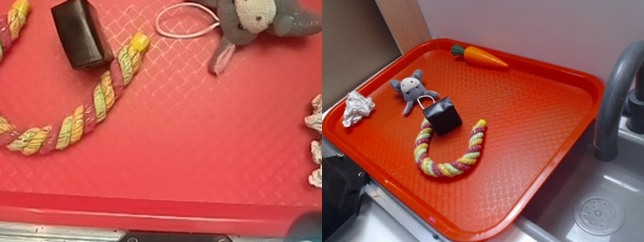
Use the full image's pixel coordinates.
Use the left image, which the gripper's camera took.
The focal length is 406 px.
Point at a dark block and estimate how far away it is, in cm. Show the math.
Location: (81, 32)
Edge pixels: (67, 1), (94, 66)
Span in pixels = √((94 − 67)² + (66 − 1)²) = 70 px
Physical span ≈ 4.5 cm
Depth = focal length × physical span ÷ span in pixels = 406 × 4.5 ÷ 70 = 26.1 cm
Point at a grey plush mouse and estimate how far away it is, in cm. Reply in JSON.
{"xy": [258, 9], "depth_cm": 25.2}
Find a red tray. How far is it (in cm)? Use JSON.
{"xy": [112, 197], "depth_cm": 27.6}
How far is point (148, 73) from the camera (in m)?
0.284
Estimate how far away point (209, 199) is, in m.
0.273
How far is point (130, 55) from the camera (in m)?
0.273
